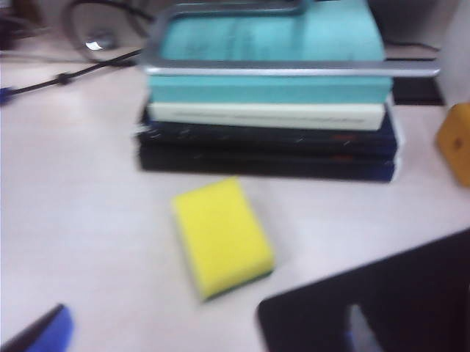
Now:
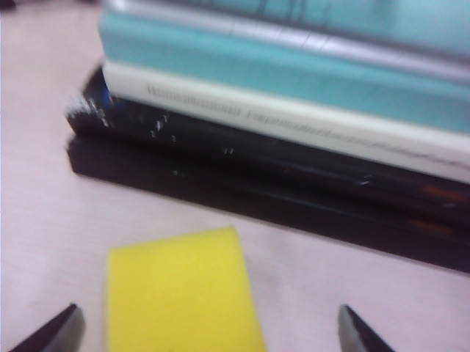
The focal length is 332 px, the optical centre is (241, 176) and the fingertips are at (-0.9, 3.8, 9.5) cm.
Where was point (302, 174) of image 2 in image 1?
[266, 143]
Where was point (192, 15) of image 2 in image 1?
[194, 69]
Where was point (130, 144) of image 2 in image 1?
[171, 145]
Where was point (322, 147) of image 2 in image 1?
[273, 126]
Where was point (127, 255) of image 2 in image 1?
[184, 196]
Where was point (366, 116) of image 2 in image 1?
[293, 104]
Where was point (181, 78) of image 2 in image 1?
[193, 103]
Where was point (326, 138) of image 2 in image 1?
[274, 120]
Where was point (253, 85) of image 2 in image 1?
[232, 99]
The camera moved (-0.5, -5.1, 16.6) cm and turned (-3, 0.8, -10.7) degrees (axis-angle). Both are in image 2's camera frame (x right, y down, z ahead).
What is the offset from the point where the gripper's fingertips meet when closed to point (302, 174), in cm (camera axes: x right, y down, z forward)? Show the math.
Same point in image 1: (266, 143)
Lens distortion: small
Without the rotation = (266, 143) rotated by (3, -0.8, 10.7) degrees = (269, 130)
Disparity in y = 130 - 174 = -44 px
Pixels from centre = 130 - 176 = -46 px
Depth = (focal length * move down - pixels from centre * move ahead) / disparity = (332 * (-5.1) - (-46) * 16.6) / (-44) = (-1693.2 - (-763.6)) / (-44) = -929.6 / (-44) = 21.1 cm
Right of the camera = (x - centre x) * depth / focal length = (302 - 241) * 21.1 / 332 = 3.9 cm
Down from the camera = (y - centre y) * depth / focal length = (174 - 176) * 21.1 / 332 = -0.1 cm
From the fingertips = (right, down, depth) - fingertips = (3.9, -0.1, 21.1) - (-0.9, 3.8, 9.5) = (4.8, -3.9, 11.6) cm
Between the fingers? no
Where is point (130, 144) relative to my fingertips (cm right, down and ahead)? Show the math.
Same point in image 1: (171, 145)
Lens distortion: small
Without the rotation = (171, 145) rotated by (3, -0.8, 10.7) degrees = (174, 114)
Disparity in x = 174 - 130 = 44 px
Pixels from centre = 174 - 241 = -67 px
Depth = (focal length * move right - pixels from centre * move ahead) / disparity = (332 * (-0.5) - (-67) * 16.6) / 44 = (-166 - (-1112.2)) / 44 = 946.2 / 44 = 21.5 cm
Right of the camera = (x - centre x) * depth / focal length = (130 - 241) * 21.5 / 332 = -7.2 cm
Down from the camera = (y - centre y) * depth / focal length = (144 - 176) * 21.5 / 332 = -2.1 cm
From the fingertips = (right, down, depth) - fingertips = (-7.2, -2.1, 21.5) - (-0.9, 3.8, 9.5) = (-6.3, -5.9, 12.0) cm
Between the fingers? no
